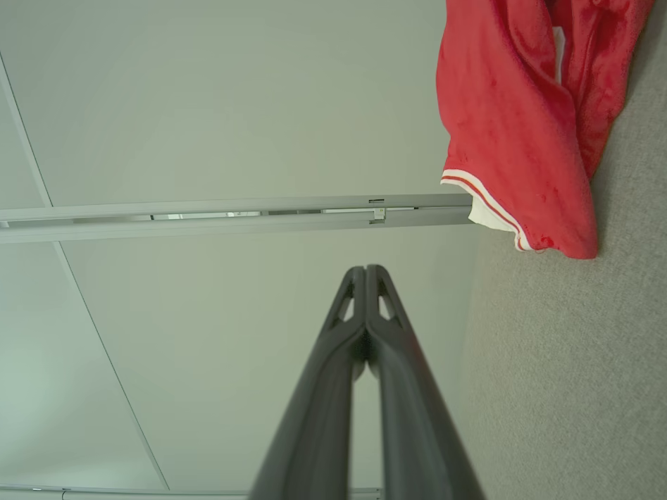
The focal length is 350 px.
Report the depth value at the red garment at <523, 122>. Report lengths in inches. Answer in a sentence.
I'd say 7.5 inches.

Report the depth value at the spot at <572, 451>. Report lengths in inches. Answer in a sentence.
I'd say 8.5 inches.

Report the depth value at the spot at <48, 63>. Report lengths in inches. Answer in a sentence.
I'd say 24.8 inches.

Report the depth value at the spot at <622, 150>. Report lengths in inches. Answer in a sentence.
I'd say 6.3 inches.

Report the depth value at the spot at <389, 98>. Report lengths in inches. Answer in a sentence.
I'd say 26.1 inches.

